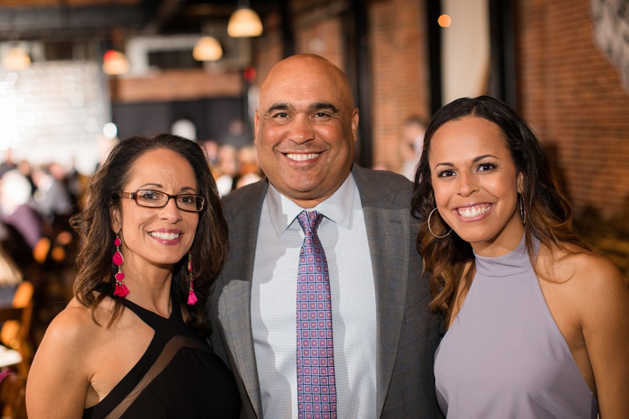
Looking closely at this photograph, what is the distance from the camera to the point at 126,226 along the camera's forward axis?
2.01 m

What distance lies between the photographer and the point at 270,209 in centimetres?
233

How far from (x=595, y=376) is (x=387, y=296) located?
64cm

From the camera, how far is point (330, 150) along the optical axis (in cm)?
225

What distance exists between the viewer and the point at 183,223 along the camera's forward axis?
2039 mm

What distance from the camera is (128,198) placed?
1996 mm

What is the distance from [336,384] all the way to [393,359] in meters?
0.20

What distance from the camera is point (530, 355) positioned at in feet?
5.85

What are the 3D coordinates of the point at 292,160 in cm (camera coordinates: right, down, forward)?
(-7, -16, 223)

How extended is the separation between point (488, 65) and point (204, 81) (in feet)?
43.7

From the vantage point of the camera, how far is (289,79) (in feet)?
7.42

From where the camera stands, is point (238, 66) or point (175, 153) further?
point (238, 66)

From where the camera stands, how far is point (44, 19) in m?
13.6

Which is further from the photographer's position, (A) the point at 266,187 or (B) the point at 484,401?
(A) the point at 266,187

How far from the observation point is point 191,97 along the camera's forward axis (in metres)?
19.2

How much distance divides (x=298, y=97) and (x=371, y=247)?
548 mm

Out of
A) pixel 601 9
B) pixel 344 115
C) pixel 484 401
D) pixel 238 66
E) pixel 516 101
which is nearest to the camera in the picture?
pixel 484 401

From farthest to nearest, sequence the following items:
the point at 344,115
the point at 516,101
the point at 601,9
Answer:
1. the point at 516,101
2. the point at 601,9
3. the point at 344,115

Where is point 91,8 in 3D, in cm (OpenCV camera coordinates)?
(-442, -400, 1352)

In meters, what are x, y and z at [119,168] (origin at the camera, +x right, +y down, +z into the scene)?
(-0.58, -0.12, 2.03)

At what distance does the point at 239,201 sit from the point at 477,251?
0.87m

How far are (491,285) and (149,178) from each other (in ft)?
3.41
